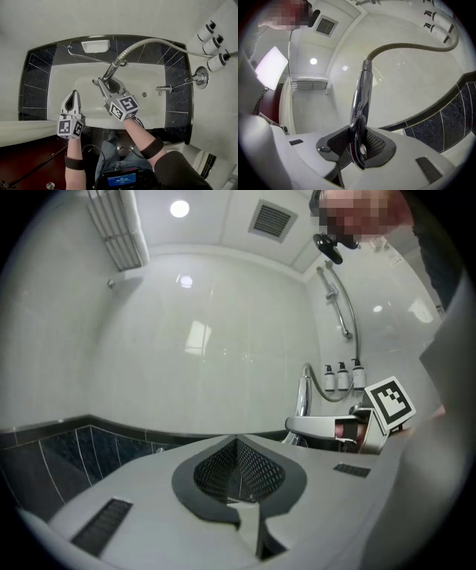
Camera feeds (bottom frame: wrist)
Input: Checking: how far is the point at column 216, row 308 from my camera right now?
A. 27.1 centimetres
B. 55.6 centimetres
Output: B
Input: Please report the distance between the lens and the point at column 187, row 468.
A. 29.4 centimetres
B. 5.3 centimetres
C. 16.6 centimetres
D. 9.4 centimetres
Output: B
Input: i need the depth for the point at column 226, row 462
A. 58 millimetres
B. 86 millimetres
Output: B
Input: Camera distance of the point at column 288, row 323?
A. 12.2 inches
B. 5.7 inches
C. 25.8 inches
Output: C
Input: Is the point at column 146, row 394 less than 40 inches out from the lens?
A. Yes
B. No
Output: A
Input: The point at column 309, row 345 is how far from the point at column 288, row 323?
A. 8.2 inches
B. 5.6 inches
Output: A
